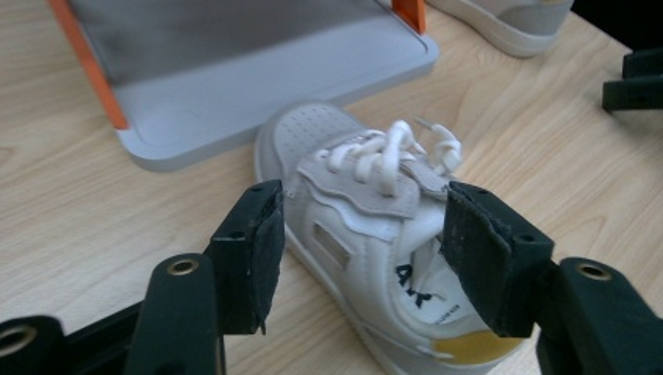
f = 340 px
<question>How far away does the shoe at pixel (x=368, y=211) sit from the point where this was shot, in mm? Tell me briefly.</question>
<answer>Roughly 108 millimetres.</answer>
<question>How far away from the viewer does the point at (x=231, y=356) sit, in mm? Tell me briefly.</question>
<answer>150 millimetres or so.</answer>
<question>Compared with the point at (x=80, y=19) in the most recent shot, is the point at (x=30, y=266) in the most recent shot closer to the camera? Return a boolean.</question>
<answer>True</answer>
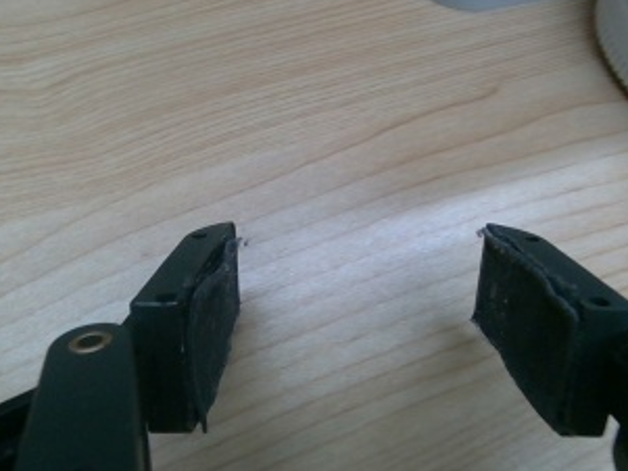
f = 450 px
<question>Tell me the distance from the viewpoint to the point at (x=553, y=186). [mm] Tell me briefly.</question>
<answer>Around 134 millimetres.</answer>
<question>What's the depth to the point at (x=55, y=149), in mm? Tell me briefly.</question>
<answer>Depth: 133 millimetres.</answer>
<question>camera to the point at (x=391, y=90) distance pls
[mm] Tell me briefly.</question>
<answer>I'd estimate 150 millimetres.</answer>
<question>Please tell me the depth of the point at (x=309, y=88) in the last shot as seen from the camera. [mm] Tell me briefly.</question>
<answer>148 millimetres.</answer>
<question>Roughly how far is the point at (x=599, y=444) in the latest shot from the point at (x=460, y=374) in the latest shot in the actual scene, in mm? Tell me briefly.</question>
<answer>Just about 31 millimetres.</answer>
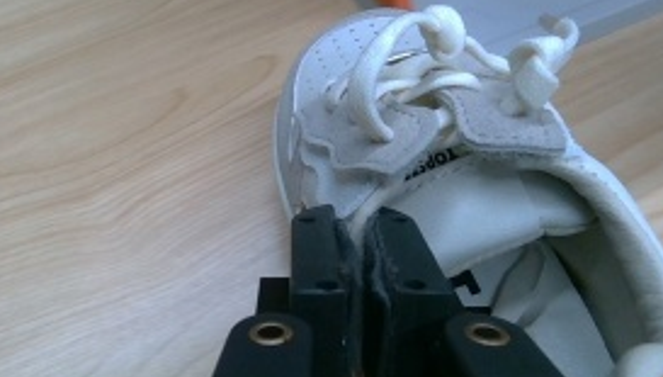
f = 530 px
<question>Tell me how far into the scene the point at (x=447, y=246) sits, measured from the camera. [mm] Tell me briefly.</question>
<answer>Estimated at 111 millimetres.</answer>
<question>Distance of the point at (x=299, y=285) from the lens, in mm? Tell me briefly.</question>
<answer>Approximately 79 millimetres.</answer>
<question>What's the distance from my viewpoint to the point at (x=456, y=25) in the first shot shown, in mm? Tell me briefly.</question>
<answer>Roughly 324 millimetres.</answer>
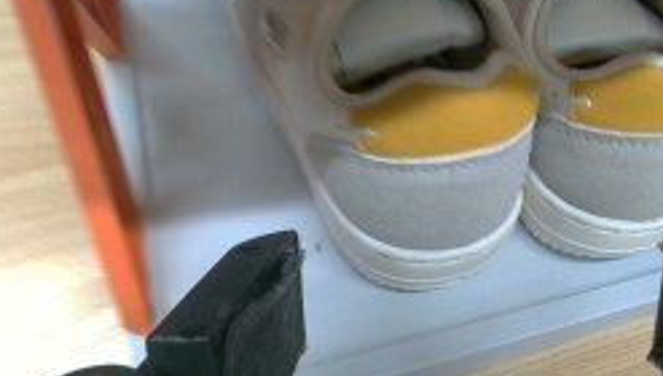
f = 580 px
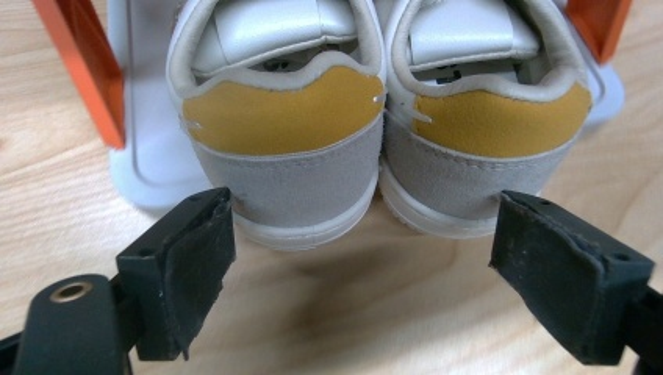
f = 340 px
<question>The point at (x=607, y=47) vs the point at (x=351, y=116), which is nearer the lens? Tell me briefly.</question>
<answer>The point at (x=351, y=116) sits closer.</answer>
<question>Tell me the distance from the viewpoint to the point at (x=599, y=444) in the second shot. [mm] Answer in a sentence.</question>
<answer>The camera is 96 millimetres from the point at (x=599, y=444) in the second shot.</answer>
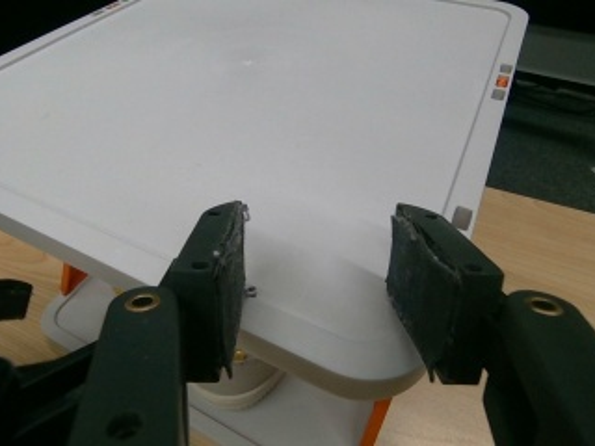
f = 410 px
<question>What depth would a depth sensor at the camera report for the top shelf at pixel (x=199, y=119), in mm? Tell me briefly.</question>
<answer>It's roughly 170 millimetres from the lens.</answer>
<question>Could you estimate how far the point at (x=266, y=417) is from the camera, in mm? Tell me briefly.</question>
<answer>238 millimetres from the camera.</answer>
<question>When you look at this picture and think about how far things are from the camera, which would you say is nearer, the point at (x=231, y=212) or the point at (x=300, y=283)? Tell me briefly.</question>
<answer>The point at (x=231, y=212) is nearer.</answer>
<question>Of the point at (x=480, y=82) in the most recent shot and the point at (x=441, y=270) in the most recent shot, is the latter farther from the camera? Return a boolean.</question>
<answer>False</answer>
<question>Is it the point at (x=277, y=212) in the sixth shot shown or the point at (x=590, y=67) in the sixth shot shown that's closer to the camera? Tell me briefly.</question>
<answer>The point at (x=277, y=212) in the sixth shot shown.</answer>
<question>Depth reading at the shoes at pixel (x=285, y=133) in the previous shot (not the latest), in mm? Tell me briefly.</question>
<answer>Its depth is about 70 millimetres.</answer>
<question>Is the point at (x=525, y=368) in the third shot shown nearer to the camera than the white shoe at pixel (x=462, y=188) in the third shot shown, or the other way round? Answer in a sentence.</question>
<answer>The nearer one is the point at (x=525, y=368) in the third shot shown.</answer>
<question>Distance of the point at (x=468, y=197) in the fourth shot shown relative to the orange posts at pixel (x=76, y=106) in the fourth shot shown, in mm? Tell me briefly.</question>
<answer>Approximately 93 millimetres.</answer>
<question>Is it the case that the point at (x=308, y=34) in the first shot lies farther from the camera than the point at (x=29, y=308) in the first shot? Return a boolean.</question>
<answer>True</answer>
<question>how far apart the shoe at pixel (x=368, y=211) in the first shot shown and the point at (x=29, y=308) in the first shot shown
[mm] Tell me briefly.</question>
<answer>Around 156 millimetres.</answer>
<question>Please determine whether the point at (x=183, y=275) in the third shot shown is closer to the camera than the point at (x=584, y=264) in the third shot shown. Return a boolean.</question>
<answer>False</answer>
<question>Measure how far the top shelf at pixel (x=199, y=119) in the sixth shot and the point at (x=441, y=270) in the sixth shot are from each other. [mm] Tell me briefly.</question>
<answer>About 129 millimetres apart.</answer>
